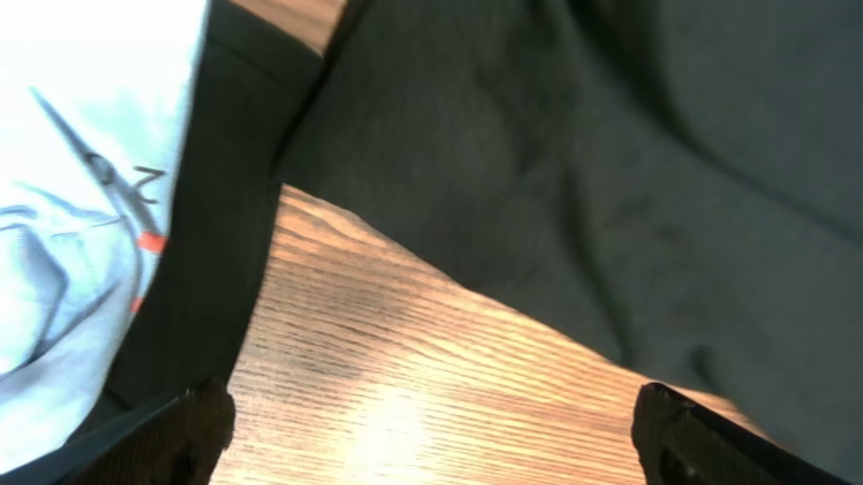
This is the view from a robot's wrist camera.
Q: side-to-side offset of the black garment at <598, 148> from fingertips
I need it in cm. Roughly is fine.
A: For the black garment at <598, 148>: 7 centimeters to the right.
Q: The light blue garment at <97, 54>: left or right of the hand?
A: left
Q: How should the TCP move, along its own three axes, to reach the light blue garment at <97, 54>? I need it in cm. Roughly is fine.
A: The hand-frame displacement from the fingertips to the light blue garment at <97, 54> is 11 centimeters to the left, 7 centimeters up and 8 centimeters forward.
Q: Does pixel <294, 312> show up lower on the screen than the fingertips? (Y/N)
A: N.
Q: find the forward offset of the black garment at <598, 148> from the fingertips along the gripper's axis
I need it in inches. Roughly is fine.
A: I'd say 5 inches.
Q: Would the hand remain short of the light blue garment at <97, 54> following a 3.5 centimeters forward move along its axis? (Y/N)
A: Y
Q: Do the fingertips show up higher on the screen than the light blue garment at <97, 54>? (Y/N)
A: N.
